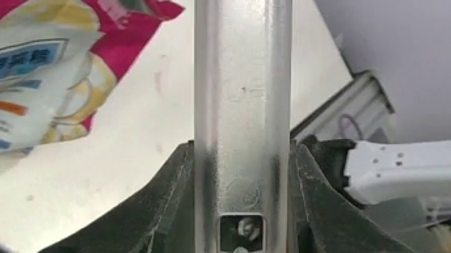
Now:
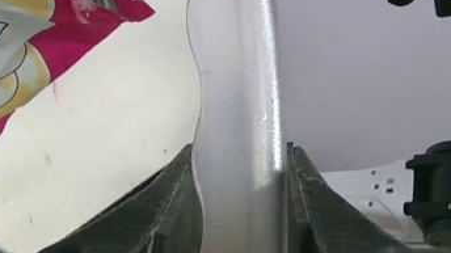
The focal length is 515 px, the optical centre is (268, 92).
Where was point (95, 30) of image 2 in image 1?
[139, 33]
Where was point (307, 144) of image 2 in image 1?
[419, 110]
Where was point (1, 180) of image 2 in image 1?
[123, 171]
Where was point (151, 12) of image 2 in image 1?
[181, 9]
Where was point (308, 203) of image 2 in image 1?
on the gripper
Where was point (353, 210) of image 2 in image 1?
on the gripper
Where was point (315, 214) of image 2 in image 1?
on the gripper
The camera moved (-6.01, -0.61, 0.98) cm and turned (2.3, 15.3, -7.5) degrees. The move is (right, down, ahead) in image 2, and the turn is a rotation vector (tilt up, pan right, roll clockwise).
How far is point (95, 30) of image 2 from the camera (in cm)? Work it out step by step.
Match in image 1: (139, 33)
Lens distortion: small
Corrected for the turn = (139, 33) rotated by (-2.3, -15.3, 7.5) degrees = (-11, 21)
Parallax in x = -11 - 95 = -106 px
Pixels from centre = -11 - 268 = -279 px
Depth = (focal length × move right - pixels from centre × move ahead) / parallax = (515 × (-6.01) - (-279) × 0.98) / (-106) = (-3095.15 - (-273.42)) / (-106) = -2821.73 / (-106) = 26.6 cm
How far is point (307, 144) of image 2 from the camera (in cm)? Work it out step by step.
Match in image 1: (419, 110)
Lens distortion: small
Corrected for the turn = (419, 110) rotated by (-2.3, -15.3, 7.5) degrees = (273, 140)
Parallax in x = 273 - 307 = -34 px
Pixels from centre = 273 - 268 = 5 px
Depth = (focal length × move right - pixels from centre × move ahead) / parallax = (515 × (-6.01) - 5 × 0.98) / (-34) = (-3095.15 - 4.9) / (-34) = -3100.05 / (-34) = 91.2 cm
